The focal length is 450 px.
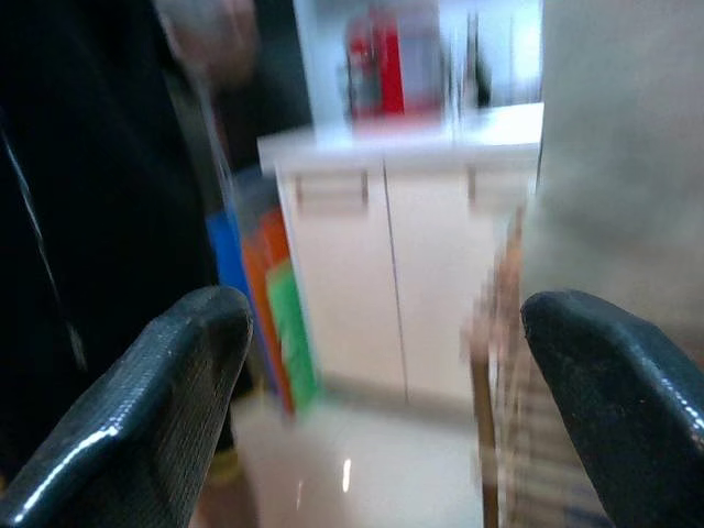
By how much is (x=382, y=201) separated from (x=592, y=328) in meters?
0.948

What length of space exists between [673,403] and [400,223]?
970 mm

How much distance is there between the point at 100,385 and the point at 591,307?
0.086 m

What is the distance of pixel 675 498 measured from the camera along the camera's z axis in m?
0.062

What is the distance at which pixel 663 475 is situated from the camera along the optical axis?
64mm

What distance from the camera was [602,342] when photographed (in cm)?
7.4

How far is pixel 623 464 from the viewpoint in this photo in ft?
0.228

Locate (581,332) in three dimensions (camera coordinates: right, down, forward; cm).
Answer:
(4.0, 1.2, 7.8)

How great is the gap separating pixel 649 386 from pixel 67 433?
0.082 metres

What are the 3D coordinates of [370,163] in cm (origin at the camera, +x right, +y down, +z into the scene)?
(3.2, -22.7, 99.3)

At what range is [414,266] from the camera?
103.8 cm

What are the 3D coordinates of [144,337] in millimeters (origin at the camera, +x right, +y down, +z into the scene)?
(-34, 11, 71)

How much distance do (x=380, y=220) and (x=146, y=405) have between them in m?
0.981

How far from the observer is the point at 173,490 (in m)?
0.067

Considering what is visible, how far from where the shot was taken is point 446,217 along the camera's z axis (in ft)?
3.169

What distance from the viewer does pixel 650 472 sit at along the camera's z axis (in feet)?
0.215

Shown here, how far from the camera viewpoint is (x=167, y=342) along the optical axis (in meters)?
0.070

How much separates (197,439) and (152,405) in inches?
0.67
